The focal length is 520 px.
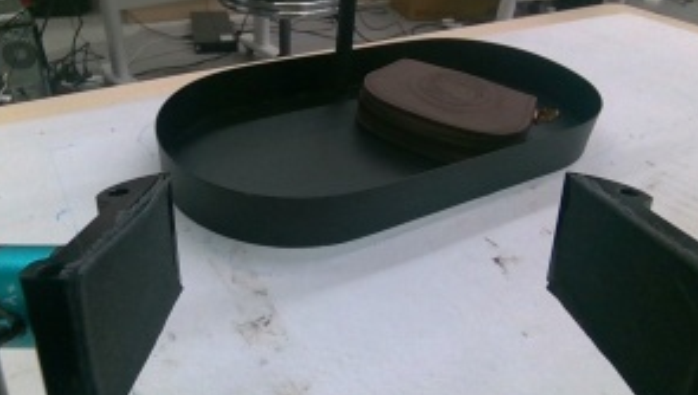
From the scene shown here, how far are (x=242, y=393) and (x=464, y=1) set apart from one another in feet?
9.16

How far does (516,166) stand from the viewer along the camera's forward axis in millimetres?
298

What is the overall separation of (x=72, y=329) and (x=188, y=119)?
0.27 metres

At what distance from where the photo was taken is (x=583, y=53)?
0.51 meters

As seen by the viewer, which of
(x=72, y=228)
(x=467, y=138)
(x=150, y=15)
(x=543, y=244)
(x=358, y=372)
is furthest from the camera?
(x=150, y=15)

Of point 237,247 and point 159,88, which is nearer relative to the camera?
point 237,247

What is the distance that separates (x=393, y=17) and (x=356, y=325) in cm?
268.2

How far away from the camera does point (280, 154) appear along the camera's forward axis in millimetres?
313

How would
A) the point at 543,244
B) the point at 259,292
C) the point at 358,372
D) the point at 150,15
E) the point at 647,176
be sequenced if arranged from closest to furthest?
the point at 358,372
the point at 259,292
the point at 543,244
the point at 647,176
the point at 150,15

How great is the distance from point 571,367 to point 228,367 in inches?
5.24

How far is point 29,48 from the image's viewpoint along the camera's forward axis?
1353mm

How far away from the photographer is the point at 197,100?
31.9 cm

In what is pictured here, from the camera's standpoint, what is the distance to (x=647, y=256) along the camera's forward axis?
0.08 meters

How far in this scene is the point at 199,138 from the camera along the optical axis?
317 millimetres

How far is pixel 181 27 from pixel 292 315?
2420 mm

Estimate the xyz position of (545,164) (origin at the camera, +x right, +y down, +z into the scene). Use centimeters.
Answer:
(11.6, -2.0, 31.3)

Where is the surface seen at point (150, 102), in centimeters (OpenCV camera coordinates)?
(-14.2, -6.7, 35.8)

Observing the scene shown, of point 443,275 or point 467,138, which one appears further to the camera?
point 467,138

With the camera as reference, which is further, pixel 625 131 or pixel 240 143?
pixel 625 131

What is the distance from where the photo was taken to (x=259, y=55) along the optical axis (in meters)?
2.04

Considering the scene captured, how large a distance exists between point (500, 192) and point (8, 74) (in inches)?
58.82

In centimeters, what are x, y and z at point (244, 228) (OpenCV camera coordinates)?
(-5.0, 1.5, 24.3)

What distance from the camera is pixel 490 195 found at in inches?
11.75
